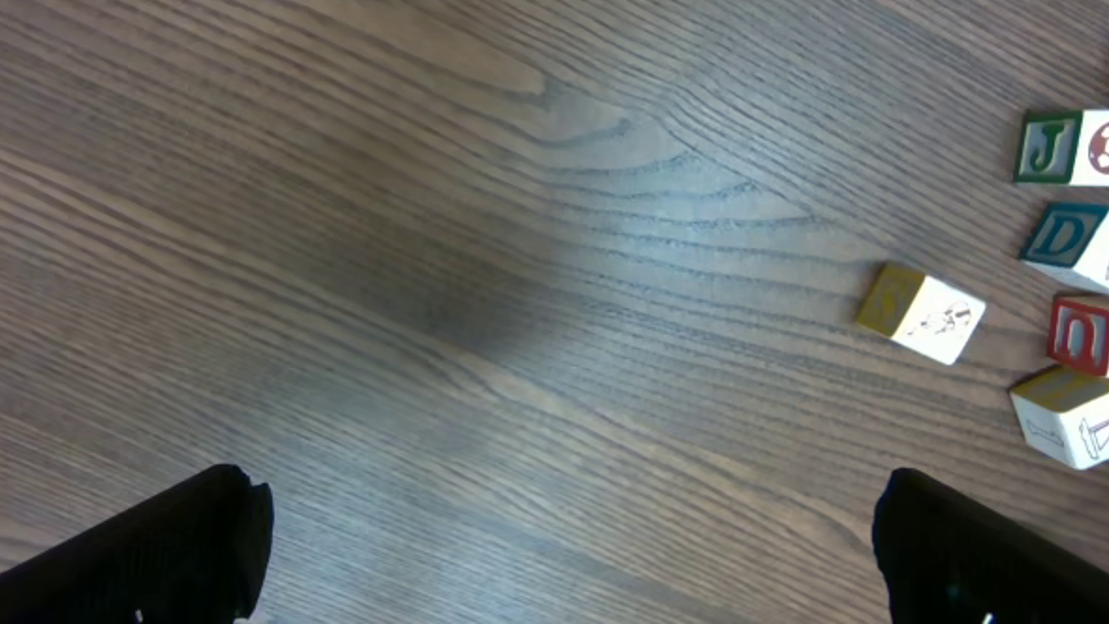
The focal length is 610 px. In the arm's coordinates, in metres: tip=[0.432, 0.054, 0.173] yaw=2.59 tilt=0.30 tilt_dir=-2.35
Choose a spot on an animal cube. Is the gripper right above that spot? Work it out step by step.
Animal cube: pixel (918, 311)
Spot straight below the gripper: (521, 296)
Gap right in the picture: about 0.163 m
Gap up in the picture: about -0.001 m
Picture right, in the arm's axes = (cos(yaw), sin(yaw)) = (cos(2.59), sin(2.59)) = (-0.852, 0.524)
Picture up, in the arm's axes = (-sin(yaw), cos(yaw)) = (-0.524, -0.852)
Move = gap right * picture right + gap up * picture up = 0.163 * (-0.852, 0.524) + (-0.001) * (-0.524, -0.852) = (-0.138, 0.086) m
Goal = tip + move = (0.432, 0.054) + (-0.138, 0.086) = (0.294, 0.140) m
Distance to move = sqrt((-0.138)^2 + 0.086^2) = 0.163 m
Lined up (within 0.02 m)? 0.163 >= 0.02, so no
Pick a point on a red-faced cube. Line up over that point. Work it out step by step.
Red-faced cube: pixel (1098, 329)
Spot straight below the gripper: (521, 296)
Gap right in the picture: about 0.252 m
Gap up in the picture: about -0.011 m
Picture right, in the arm's axes = (cos(yaw), sin(yaw)) = (cos(2.59), sin(2.59)) = (-0.852, 0.524)
Picture up, in the arm's axes = (-sin(yaw), cos(yaw)) = (-0.524, -0.852)
Move = gap right * picture right + gap up * picture up = 0.252 * (-0.852, 0.524) + (-0.011) * (-0.524, -0.852) = (-0.209, 0.141) m
Goal = tip + move = (0.432, 0.054) + (-0.209, 0.141) = (0.223, 0.195) m
Distance to move = sqrt((-0.209)^2 + 0.141^2) = 0.252 m
Lined up before the move (within 0.02 m)? 0.252 >= 0.02, so no
